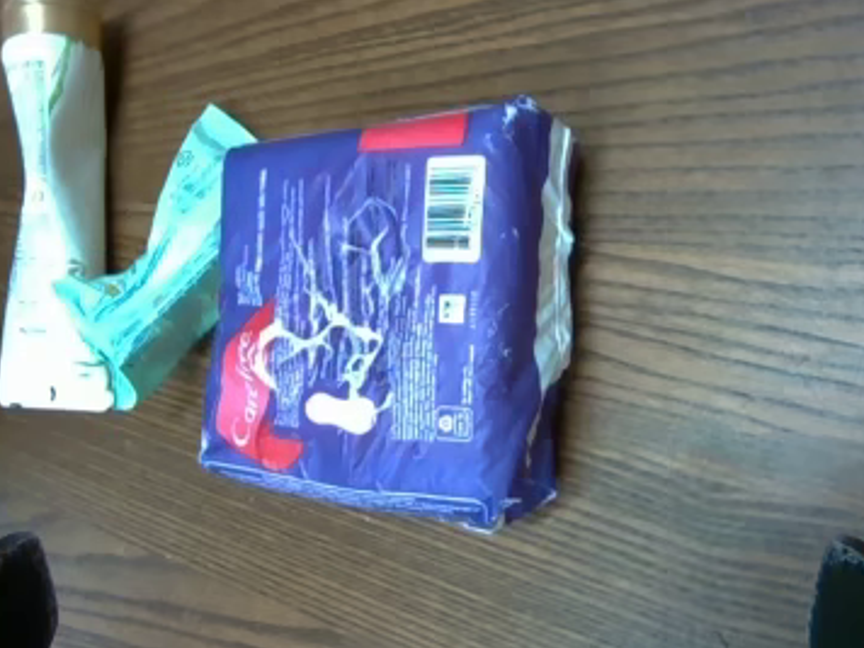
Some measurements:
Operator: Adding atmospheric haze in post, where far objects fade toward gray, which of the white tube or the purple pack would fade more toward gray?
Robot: the white tube
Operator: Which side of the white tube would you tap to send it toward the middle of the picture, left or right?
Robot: left
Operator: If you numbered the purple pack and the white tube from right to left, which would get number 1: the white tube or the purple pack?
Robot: the purple pack
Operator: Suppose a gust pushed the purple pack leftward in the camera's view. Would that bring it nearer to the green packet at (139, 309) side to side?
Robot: yes
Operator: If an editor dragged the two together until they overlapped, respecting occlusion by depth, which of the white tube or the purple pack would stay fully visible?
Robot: the purple pack
